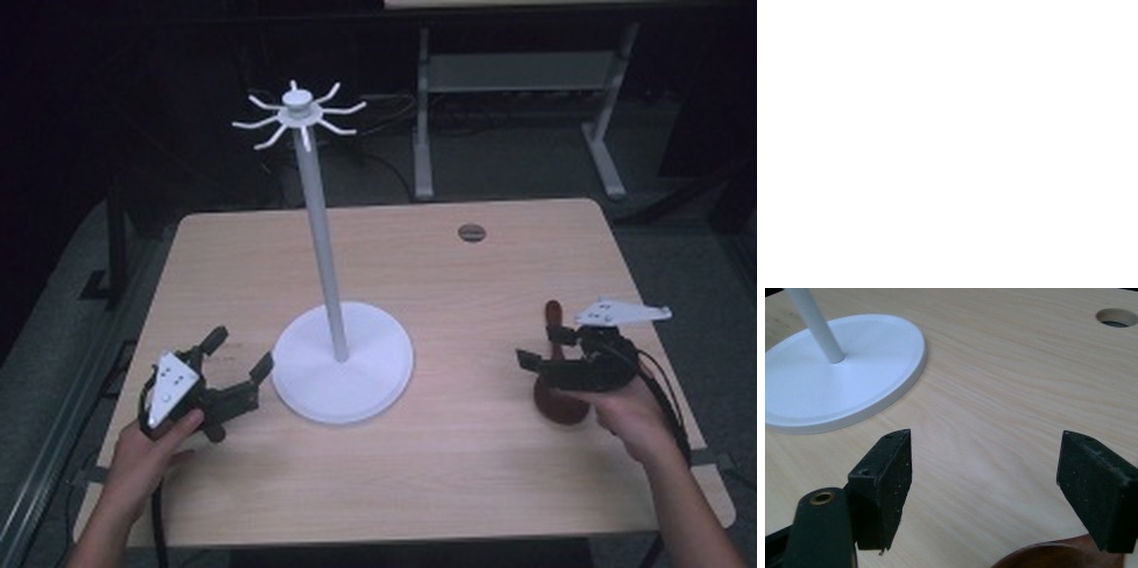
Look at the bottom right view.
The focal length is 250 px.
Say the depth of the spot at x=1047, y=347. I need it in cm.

approx. 29.0cm

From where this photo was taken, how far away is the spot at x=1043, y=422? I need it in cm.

approx. 21.9cm

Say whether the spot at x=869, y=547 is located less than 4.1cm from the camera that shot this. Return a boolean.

false

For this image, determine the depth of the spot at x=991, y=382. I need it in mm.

approx. 260mm

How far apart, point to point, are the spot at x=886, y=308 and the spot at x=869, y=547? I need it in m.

approx. 0.408m

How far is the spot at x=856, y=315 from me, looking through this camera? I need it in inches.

approx. 14.7in

